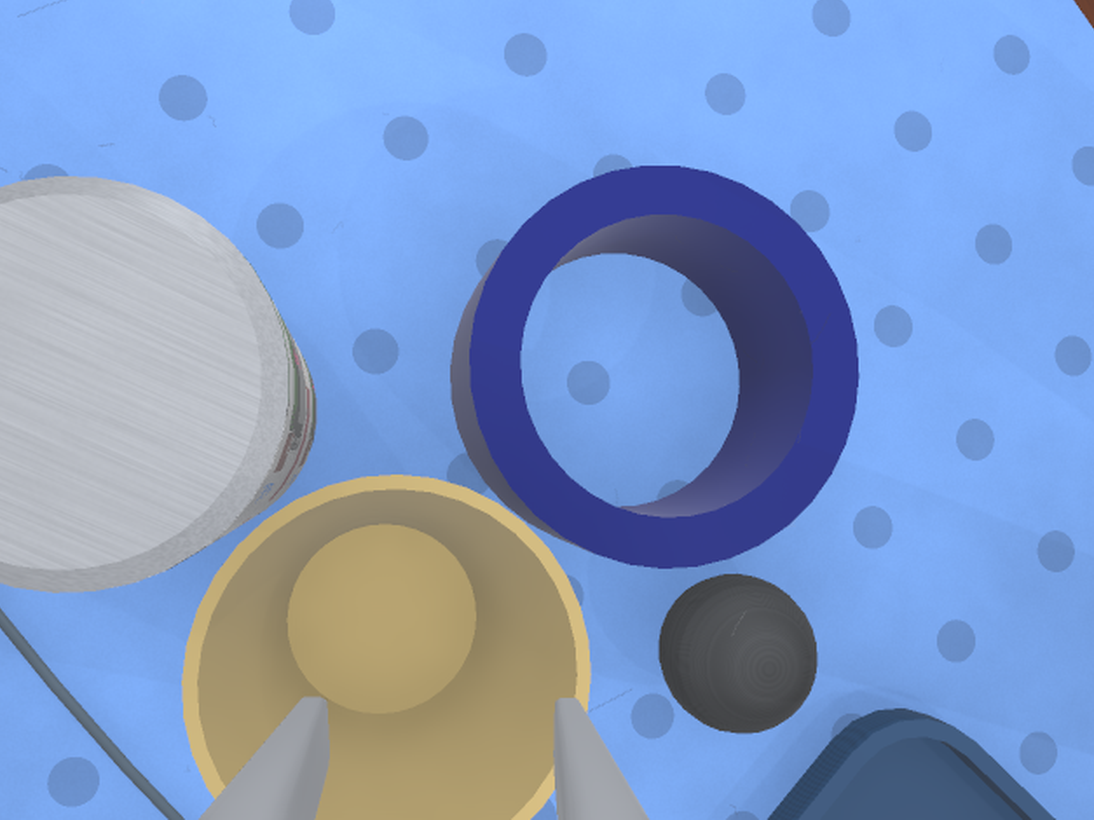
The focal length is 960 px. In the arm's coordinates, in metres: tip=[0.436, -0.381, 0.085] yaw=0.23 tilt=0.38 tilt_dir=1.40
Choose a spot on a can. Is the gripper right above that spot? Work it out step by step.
Can: pixel (75, 386)
Going straight down, the gripper lands at: (404, 609)
Gap right in the image ≈ -0.056 m
Gap up in the image ≈ 0.053 m
Image right, in the arm's axes = (cos(yaw), sin(yaw)) = (cos(0.23), sin(0.23)) = (0.974, 0.228)
Image up, in the arm's axes = (-sin(yaw), cos(yaw)) = (-0.228, 0.974)
Move = gap right × image right + gap up × image up = -0.056 × (0.974, 0.228) + 0.053 × (-0.228, 0.974) = (-0.067, 0.039) m
New position = tip + move = (0.436, -0.381) + (-0.067, 0.039) = (0.369, -0.342) m
Distance to move = √((-0.067)² + 0.039²) = 0.078 m
Lined up (within 0.02 m)? 0.078 ≥ 0.02, so no
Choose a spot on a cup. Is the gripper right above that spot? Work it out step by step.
Cup: pixel (391, 651)
Going straight down, the gripper lands at: (404, 609)
Gap right in the image ≈ -0.003 m
Gap up in the image ≈ -0.012 m
Image right, in the arm's axes = (cos(yaw), sin(yaw)) = (cos(0.23), sin(0.23)) = (0.974, 0.228)
Image up, in the arm's axes = (-sin(yaw), cos(yaw)) = (-0.228, 0.974)
Move = gap right × image right + gap up × image up = -0.003 × (0.974, 0.228) + (-0.012) × (-0.228, 0.974) = (0.000, -0.012) m
New position = tip + move = (0.436, -0.381) + (0.000, -0.012) = (0.436, -0.393) m
Distance to move = √(0.000² + (-0.012)²) = 0.012 m
Lined up (within 0.02 m)? 0.012 < 0.02, so yes
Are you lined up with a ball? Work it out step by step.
Ball: pixel (738, 653)
Going straight down, the gripper lands at: (404, 609)
Gap right in the image ≈ 0.084 m
Gap up in the image ≈ -0.007 m
Image right, in the arm's axes = (cos(yaw), sin(yaw)) = (cos(0.23), sin(0.23)) = (0.974, 0.228)
Image up, in the arm's axes = (-sin(yaw), cos(yaw)) = (-0.228, 0.974)
Move = gap right × image right + gap up × image up = 0.084 × (0.974, 0.228) + (-0.007) × (-0.228, 0.974) = (0.083, 0.012) m
New position = tip + move = (0.436, -0.381) + (0.083, 0.012) = (0.519, -0.369) m
Distance to move = √(0.083² + 0.012²) = 0.084 m
Lined up (within 0.02 m)? 0.084 ≥ 0.02, so no
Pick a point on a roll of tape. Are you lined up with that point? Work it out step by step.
Roll of tape: pixel (765, 327)
Going straight down, the gripper lands at: (404, 609)
Gap right in the image ≈ 0.099 m
Gap up in the image ≈ 0.080 m
Image right, in the arm's axes = (cos(yaw), sin(yaw)) = (cos(0.23), sin(0.23)) = (0.974, 0.228)
Image up, in the arm's axes = (-sin(yaw), cos(yaw)) = (-0.228, 0.974)
Move = gap right × image right + gap up × image up = 0.099 × (0.974, 0.228) + 0.080 × (-0.228, 0.974) = (0.078, 0.100) m
New position = tip + move = (0.436, -0.381) + (0.078, 0.100) = (0.514, -0.281) m
Distance to move = √(0.078² + 0.100²) = 0.127 m
Lined up (within 0.02 m)? 0.127 ≥ 0.02, so no
